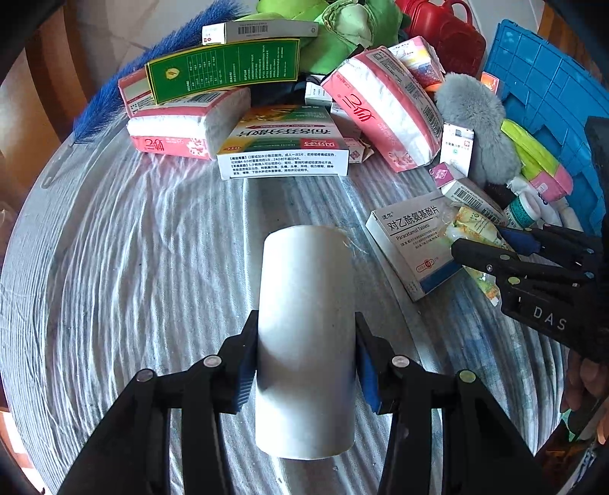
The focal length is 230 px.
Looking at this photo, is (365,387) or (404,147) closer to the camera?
(365,387)

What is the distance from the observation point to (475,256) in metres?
0.125

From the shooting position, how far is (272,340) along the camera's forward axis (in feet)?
0.283

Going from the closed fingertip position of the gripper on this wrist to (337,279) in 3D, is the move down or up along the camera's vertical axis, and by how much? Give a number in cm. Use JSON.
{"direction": "up", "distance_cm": 2.6}

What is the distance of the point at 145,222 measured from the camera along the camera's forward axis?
0.551ft

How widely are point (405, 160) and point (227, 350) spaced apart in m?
0.209

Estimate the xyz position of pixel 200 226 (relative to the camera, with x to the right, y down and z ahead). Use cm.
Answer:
(-8.2, -2.5, 17.0)

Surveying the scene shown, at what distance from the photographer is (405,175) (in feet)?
0.704

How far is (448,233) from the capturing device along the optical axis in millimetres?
150

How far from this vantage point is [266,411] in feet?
0.252

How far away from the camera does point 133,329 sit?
5.04 inches

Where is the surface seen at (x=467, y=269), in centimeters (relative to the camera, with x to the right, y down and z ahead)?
(12.7, 0.9, 14.9)

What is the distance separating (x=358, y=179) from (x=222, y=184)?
12.3cm

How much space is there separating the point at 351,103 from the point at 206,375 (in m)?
0.220

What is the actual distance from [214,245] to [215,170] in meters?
0.083

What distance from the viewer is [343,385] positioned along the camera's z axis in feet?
0.262

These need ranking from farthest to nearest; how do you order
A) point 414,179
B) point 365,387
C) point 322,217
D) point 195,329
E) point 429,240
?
1. point 414,179
2. point 322,217
3. point 429,240
4. point 195,329
5. point 365,387

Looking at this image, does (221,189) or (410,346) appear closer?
(410,346)

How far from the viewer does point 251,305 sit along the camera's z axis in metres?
0.143

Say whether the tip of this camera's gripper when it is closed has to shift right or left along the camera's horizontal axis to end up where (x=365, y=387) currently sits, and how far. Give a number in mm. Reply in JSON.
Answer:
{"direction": "right", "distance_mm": 24}

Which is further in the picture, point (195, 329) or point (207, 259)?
point (207, 259)

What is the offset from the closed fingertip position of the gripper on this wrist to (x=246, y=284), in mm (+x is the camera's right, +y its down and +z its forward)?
(-37, -18, 19)

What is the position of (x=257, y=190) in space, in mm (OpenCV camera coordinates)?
(-39, -56, 188)

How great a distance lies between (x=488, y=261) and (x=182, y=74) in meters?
0.302

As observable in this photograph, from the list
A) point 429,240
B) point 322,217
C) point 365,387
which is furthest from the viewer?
point 322,217

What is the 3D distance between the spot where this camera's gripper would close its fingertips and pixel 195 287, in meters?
0.077

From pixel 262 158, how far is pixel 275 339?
0.107m
